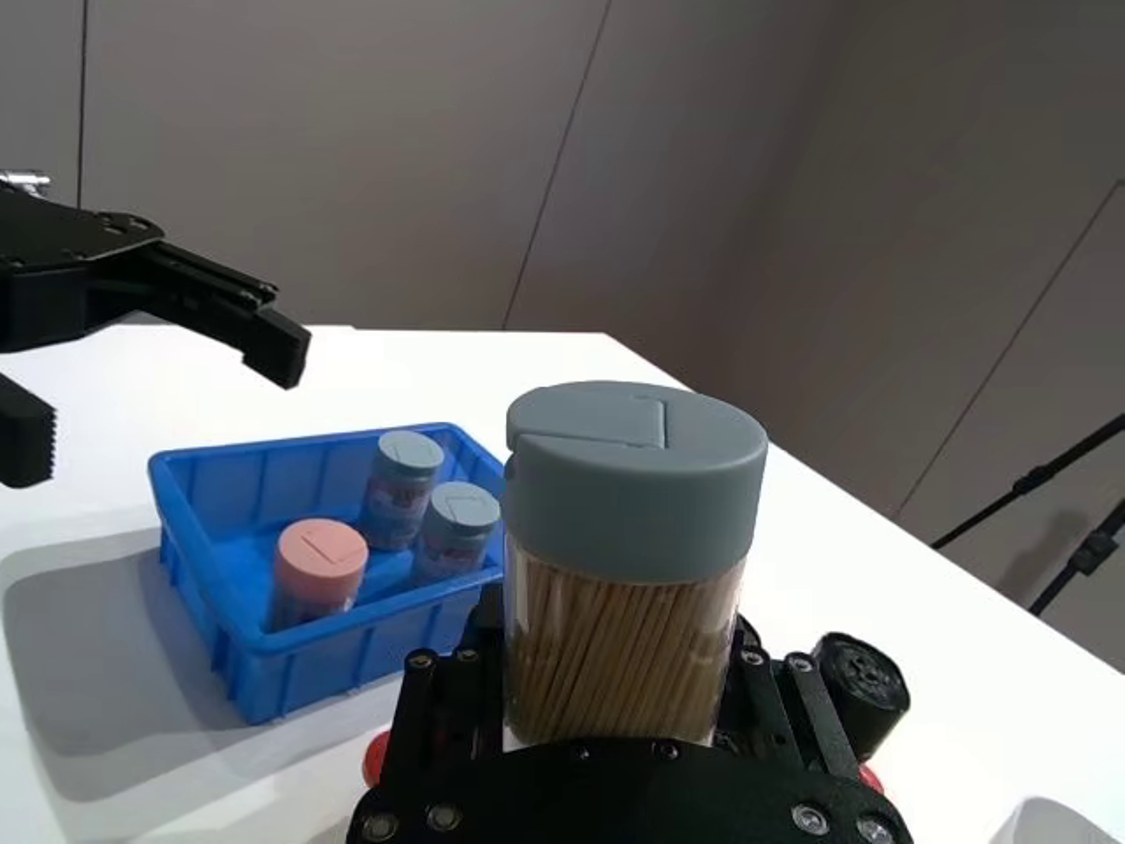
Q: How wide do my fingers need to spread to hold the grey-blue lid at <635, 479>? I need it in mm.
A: 50
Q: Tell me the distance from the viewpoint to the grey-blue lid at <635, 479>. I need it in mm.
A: 123
